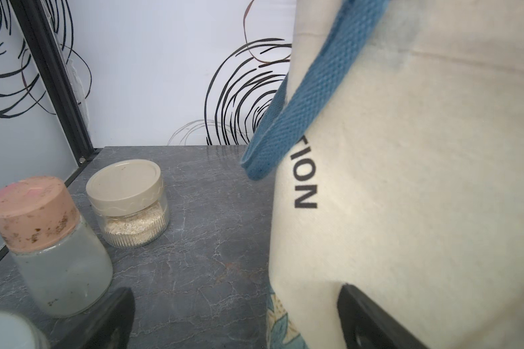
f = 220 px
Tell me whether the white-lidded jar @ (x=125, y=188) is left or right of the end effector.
left
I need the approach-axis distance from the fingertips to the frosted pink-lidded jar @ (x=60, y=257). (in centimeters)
6.8 centimetres
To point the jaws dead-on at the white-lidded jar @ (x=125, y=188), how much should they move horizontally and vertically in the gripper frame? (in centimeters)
left: 12.0 centimetres, down: 3.8 centimetres
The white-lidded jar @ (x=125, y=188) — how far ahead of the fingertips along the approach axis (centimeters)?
14.7 centimetres
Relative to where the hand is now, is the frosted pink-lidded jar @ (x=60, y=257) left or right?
left
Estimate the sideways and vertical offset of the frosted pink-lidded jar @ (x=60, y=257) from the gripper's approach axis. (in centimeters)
left: 14.0 centimetres, down: 5.1 centimetres
